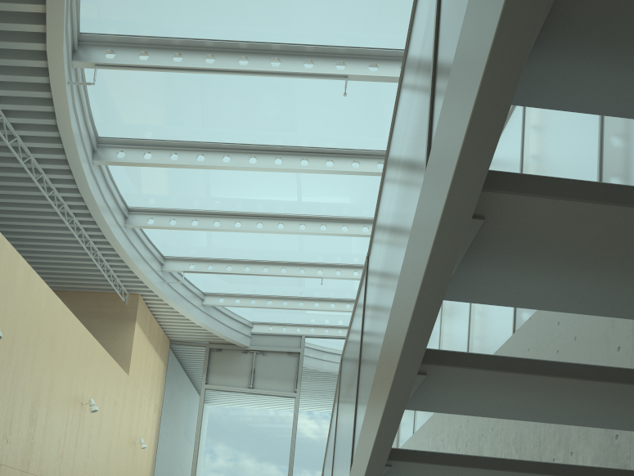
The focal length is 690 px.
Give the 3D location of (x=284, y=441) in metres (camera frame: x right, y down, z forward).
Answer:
(-0.70, 4.08, 13.95)

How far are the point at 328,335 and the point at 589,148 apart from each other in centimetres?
1026

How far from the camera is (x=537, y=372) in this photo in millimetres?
1581

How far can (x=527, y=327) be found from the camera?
570 cm

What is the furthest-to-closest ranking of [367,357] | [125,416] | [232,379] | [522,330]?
1. [232,379]
2. [125,416]
3. [522,330]
4. [367,357]

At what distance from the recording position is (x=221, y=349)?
48.6 feet

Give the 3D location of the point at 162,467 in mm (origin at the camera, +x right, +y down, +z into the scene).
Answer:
(-3193, 4541, 13623)

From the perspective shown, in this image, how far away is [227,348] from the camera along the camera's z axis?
581 inches

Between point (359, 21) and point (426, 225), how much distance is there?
19.2ft

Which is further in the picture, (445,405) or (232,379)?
(232,379)

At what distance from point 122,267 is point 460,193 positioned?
1038 centimetres

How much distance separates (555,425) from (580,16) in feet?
13.4

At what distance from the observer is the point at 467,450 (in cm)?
698

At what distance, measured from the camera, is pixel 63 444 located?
8363mm

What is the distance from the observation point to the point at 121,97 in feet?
26.1

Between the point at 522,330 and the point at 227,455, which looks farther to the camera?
the point at 227,455

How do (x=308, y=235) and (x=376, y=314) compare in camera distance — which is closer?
(x=376, y=314)

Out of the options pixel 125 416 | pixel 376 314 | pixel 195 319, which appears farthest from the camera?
pixel 195 319

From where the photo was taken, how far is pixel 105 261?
10.7 metres

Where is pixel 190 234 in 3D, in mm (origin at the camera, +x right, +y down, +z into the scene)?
(-1904, -29, 10984)

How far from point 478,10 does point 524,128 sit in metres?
6.16

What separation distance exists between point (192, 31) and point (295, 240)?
14.7 ft

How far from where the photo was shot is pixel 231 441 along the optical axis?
1391 cm
